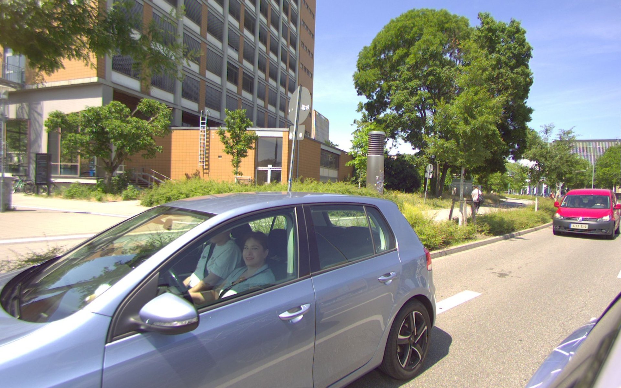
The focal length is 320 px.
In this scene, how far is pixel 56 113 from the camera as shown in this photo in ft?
62.2

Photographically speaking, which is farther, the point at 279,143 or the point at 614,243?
the point at 279,143

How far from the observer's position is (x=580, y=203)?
13.3m

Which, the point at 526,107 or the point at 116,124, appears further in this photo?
the point at 526,107

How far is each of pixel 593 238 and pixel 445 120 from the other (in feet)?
21.4

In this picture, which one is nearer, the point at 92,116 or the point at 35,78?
the point at 35,78

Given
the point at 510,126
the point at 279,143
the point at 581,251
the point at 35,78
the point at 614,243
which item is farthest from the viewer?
the point at 510,126

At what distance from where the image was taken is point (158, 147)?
68.1 ft

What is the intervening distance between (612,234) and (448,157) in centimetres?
649

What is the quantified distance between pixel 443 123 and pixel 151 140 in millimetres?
17036

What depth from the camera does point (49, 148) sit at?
23.8 m

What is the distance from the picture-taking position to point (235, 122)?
16892 mm

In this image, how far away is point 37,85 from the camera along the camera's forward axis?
409cm

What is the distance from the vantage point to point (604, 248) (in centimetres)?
888

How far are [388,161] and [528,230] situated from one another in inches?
1110

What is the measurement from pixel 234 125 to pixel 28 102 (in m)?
18.8

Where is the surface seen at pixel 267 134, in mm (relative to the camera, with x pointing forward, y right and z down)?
(22630, -2746, -3745)

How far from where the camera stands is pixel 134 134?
19.3 m

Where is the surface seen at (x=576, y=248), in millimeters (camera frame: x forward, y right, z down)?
(8834, 7422, 1544)

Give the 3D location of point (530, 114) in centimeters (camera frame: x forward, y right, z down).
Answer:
(2857, 1997, -645)

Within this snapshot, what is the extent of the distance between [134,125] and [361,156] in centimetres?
1435

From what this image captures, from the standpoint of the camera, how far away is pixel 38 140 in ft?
78.6

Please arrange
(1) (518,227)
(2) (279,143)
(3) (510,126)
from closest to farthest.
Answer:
(1) (518,227)
(2) (279,143)
(3) (510,126)
